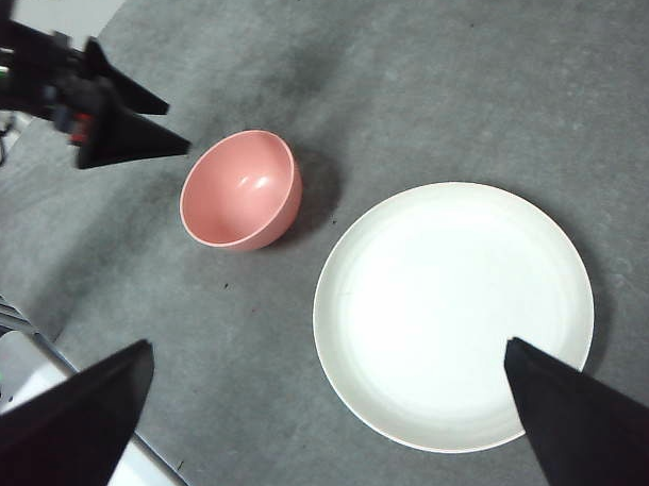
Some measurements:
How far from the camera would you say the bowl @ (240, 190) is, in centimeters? Somewhere near 48.7 cm.
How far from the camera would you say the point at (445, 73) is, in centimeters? Somewhere near 46.3 cm.
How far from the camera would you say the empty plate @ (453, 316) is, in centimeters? Somewhere near 36.5 cm.
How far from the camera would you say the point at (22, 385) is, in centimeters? Somewhere near 51.4 cm.
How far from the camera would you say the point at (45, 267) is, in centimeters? Somewhere near 57.9 cm.
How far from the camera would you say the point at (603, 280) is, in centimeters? Somewhere near 34.0 cm.
